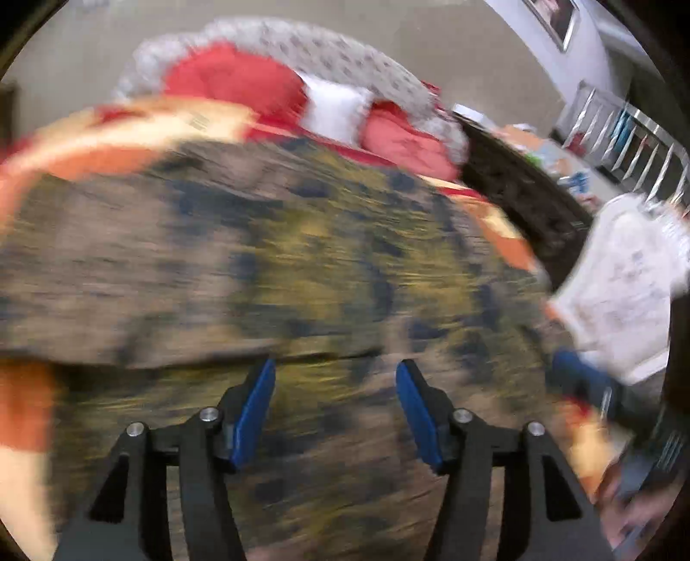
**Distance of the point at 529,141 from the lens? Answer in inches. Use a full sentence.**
In this image, the depth of the point at 529,141 is roughly 39.9in.

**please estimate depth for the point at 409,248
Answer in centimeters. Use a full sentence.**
In this image, the depth of the point at 409,248 is roughly 21.7cm.

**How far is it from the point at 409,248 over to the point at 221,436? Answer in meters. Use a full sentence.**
The distance from the point at 409,248 to the point at 221,436 is 0.198m.

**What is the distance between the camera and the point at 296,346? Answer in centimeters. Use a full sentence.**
Measured from the camera, the point at 296,346 is 14.7cm away.

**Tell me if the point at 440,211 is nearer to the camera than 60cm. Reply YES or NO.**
YES.

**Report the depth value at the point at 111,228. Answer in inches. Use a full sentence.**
The point at 111,228 sits 4.3in from the camera.

